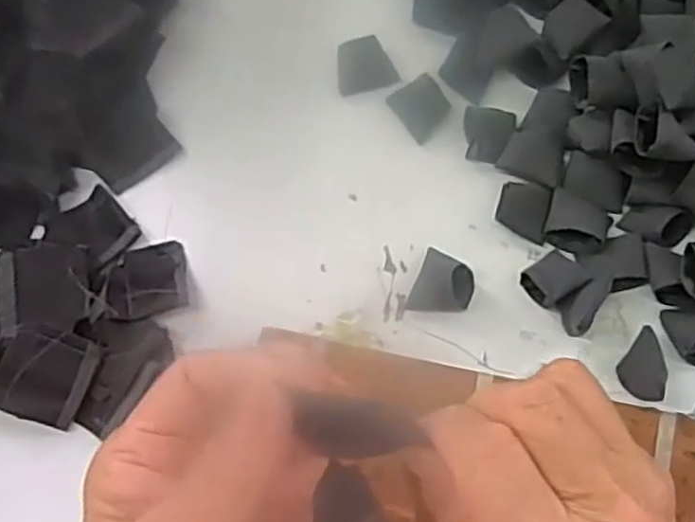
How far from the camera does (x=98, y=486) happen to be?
221mm

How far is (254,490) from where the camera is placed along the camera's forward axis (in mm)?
206

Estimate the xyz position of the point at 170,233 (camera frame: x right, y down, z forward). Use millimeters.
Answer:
(-112, -17, 512)

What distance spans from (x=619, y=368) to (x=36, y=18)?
1.405 feet

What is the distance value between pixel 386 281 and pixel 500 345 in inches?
3.29

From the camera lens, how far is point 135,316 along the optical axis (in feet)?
1.555

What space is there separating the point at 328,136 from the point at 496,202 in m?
0.130

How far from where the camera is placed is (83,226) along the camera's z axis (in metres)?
0.511

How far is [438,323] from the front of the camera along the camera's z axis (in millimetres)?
471

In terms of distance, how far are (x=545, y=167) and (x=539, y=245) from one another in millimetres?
54

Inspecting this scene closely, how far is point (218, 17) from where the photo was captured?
0.586 m

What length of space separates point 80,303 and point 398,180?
214 mm

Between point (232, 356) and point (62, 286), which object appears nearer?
point (232, 356)

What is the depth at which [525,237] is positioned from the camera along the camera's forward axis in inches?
19.06

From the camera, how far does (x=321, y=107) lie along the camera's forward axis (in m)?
0.550

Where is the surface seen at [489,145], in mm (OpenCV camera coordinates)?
(99, -79, 507)

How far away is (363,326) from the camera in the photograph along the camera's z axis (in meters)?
0.469

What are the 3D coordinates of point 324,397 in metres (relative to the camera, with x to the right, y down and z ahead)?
(-0.005, 0.039, 0.214)

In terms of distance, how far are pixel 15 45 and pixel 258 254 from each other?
0.199 meters
